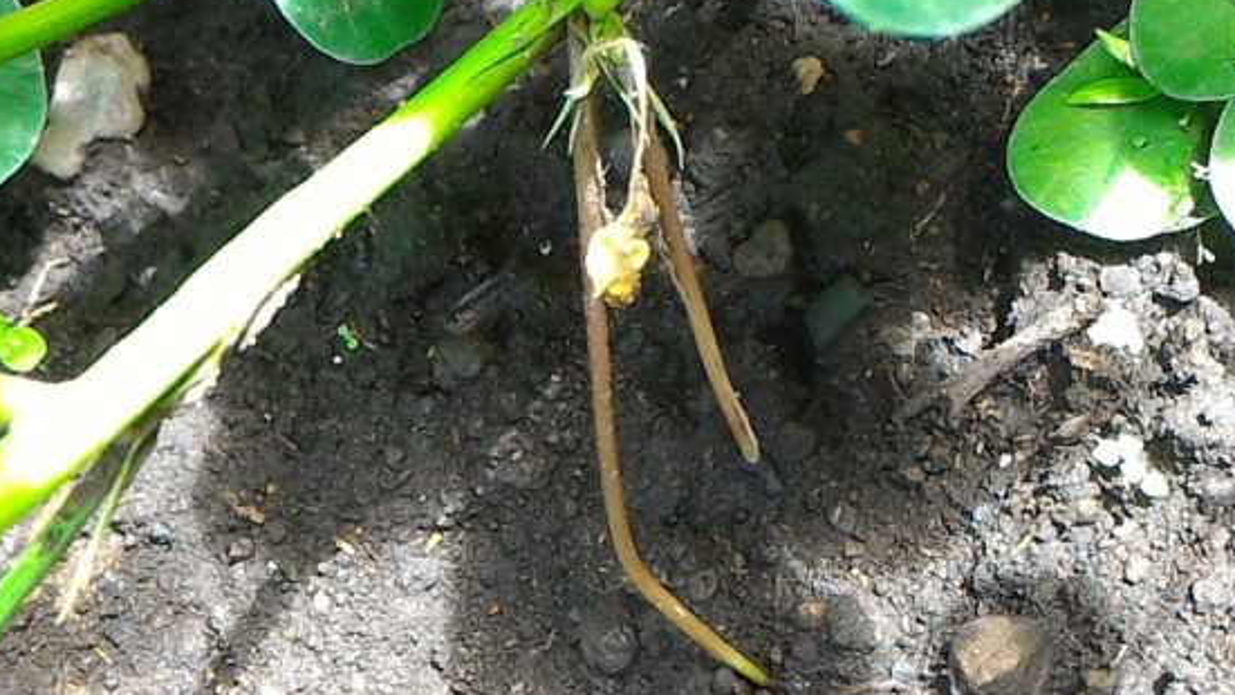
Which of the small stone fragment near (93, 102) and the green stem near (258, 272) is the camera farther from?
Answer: The small stone fragment.
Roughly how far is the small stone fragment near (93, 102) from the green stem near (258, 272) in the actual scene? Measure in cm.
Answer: 12 cm.
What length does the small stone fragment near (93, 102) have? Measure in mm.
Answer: 25 mm.
